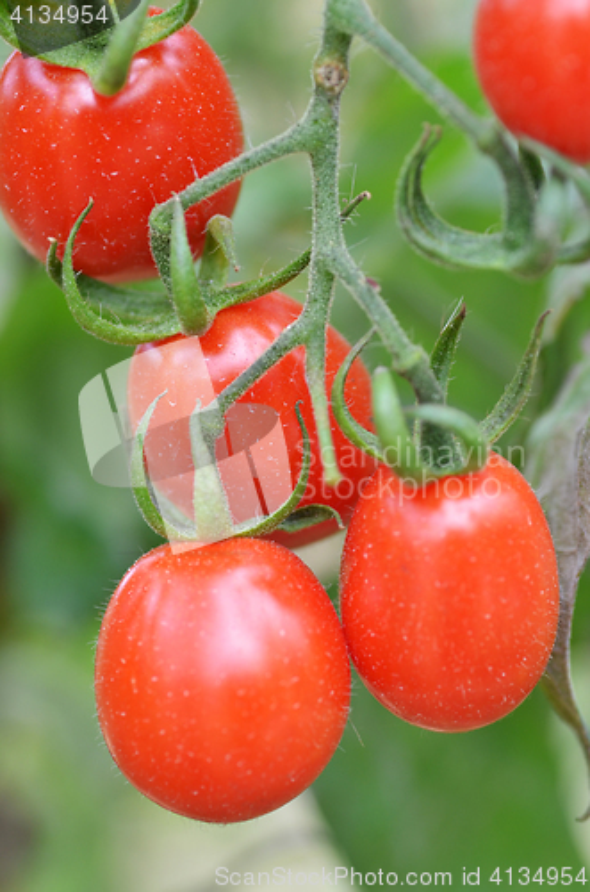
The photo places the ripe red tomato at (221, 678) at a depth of 6.3 in.
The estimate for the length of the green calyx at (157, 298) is 1.2 in.
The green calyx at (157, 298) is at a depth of 7.4 in.
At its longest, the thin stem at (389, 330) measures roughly 0.8 in.
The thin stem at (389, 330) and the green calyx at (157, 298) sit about 1.6 in from each other.
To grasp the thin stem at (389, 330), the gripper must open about 0.1 in.
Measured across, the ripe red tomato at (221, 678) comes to 1.1 in.
